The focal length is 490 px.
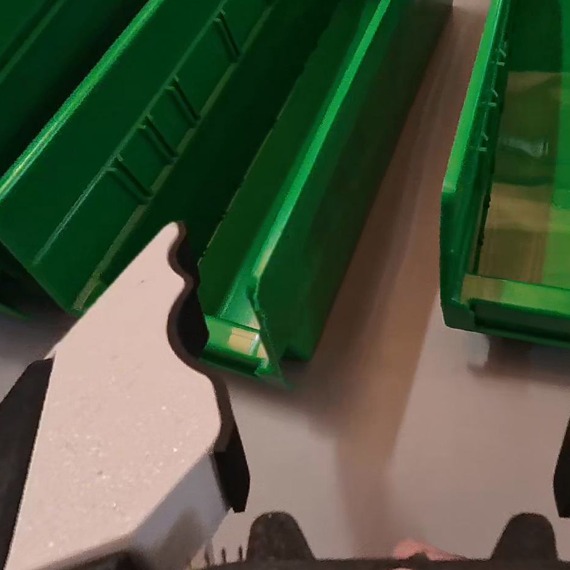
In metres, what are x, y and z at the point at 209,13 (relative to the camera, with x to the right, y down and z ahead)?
(-0.033, -0.130, 0.244)

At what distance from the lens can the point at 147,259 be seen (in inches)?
4.62

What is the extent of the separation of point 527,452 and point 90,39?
0.274 meters

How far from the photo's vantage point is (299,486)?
22.0cm

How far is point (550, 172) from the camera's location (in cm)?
24.1

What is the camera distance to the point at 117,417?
0.268ft

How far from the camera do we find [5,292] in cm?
25.7

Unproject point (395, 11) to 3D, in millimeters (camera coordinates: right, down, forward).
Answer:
(46, -112, 192)

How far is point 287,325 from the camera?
18.6cm

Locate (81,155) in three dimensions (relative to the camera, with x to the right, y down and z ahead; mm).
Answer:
(-73, -51, 211)

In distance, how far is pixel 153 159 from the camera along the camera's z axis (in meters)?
0.240

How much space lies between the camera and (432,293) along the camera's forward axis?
236 mm

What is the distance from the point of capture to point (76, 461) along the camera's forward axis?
0.251ft
